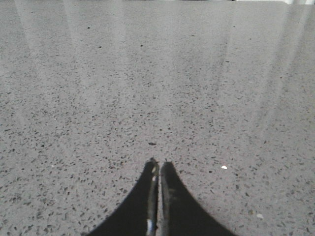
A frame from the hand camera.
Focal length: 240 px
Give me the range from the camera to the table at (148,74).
~28.6 cm
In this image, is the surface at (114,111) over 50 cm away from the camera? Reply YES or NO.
NO
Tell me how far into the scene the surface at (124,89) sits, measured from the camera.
~25.8 cm
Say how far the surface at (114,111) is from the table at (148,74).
~7.9 cm
